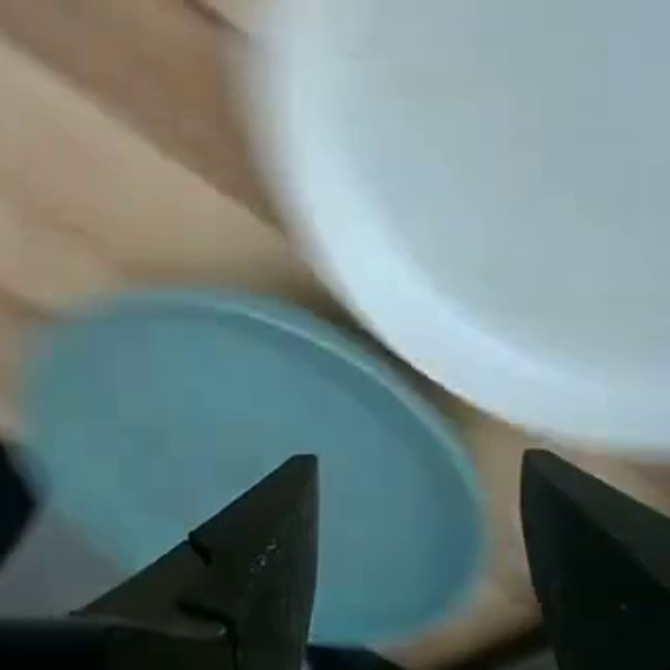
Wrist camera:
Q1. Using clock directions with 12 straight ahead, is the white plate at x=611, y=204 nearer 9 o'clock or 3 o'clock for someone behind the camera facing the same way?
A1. 3 o'clock

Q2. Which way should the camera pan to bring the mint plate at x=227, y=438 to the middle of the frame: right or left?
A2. left

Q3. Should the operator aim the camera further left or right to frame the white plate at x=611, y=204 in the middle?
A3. right

